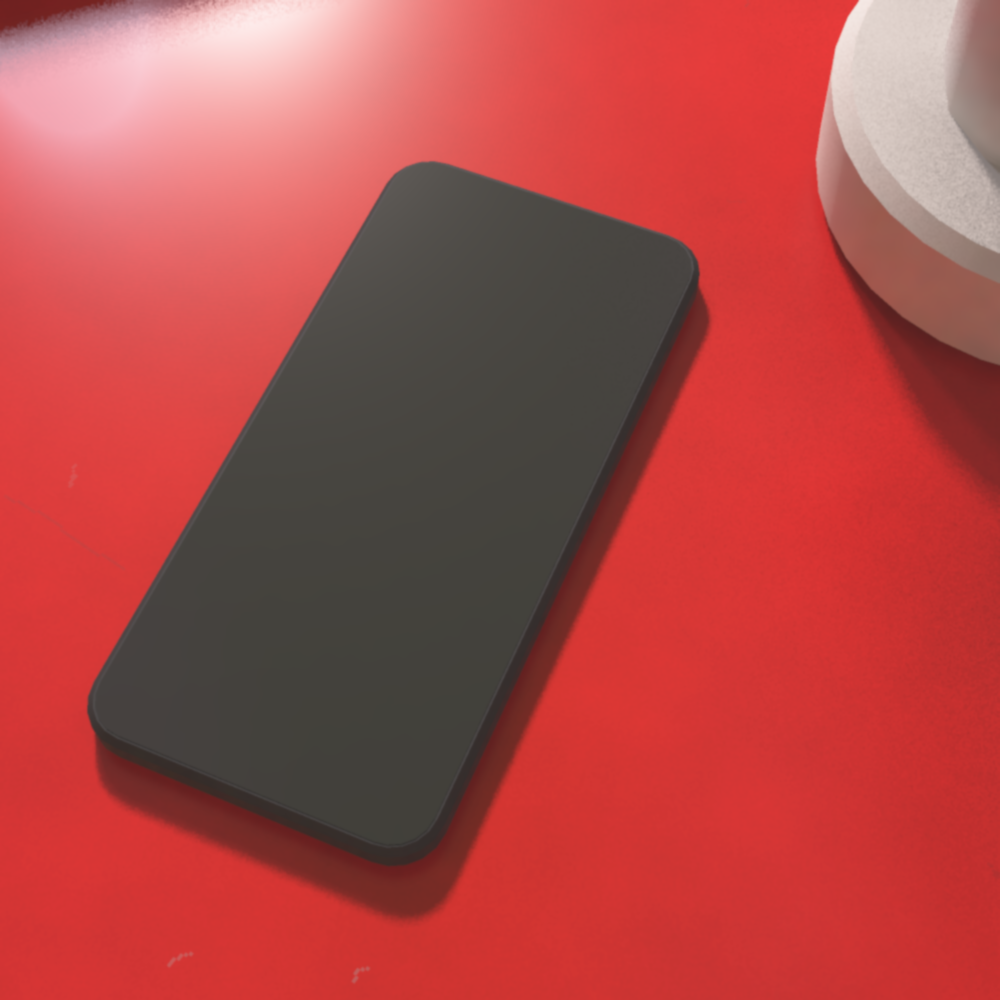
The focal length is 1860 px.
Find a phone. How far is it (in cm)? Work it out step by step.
Location: (399, 513)
Opposite edges: (244, 426), (565, 576)
Size in the image = √((565 − 244)² + (576 − 426)²) = 354 px
True size ≈ 7.8 cm
Depth = focal length × true size / size in the image = 1860 × 7.8 / 354 = 41.0 cm
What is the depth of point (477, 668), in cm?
37.4
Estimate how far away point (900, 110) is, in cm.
41.0
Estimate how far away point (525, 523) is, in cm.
39.0
